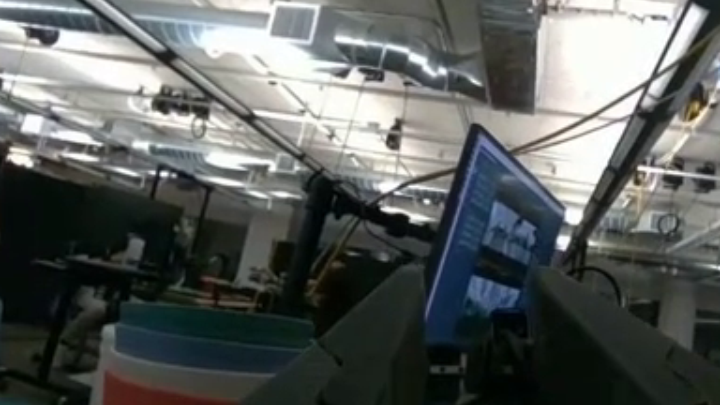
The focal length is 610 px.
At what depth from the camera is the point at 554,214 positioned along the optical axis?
1.538m

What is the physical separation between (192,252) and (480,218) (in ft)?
14.057

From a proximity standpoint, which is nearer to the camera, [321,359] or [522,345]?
[321,359]

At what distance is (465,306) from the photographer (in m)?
1.198

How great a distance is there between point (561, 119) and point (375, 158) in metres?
1.733

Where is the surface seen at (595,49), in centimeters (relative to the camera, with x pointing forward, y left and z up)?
(342.9, -138.8, 90.1)

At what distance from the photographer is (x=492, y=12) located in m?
2.878

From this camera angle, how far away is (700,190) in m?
4.648

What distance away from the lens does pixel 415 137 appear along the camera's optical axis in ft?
17.436

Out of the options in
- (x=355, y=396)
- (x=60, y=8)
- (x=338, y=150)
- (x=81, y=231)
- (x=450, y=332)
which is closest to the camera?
(x=355, y=396)

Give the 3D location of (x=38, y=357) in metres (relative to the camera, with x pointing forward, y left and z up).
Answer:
(4.299, 2.125, -1.028)

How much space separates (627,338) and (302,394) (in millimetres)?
40

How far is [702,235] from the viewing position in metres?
4.703

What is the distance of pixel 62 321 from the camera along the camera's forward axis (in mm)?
4178

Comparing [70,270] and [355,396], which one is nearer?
[355,396]

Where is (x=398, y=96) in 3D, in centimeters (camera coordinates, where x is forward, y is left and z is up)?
(491.9, -32.4, 86.2)

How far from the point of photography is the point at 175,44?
405.9 centimetres

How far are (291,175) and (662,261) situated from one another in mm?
3231

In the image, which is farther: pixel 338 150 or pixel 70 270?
pixel 338 150

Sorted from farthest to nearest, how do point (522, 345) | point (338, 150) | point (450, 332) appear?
1. point (338, 150)
2. point (450, 332)
3. point (522, 345)

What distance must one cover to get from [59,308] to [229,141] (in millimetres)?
1912

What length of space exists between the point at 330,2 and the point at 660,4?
74.97 inches

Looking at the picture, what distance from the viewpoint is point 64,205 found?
4.744 meters
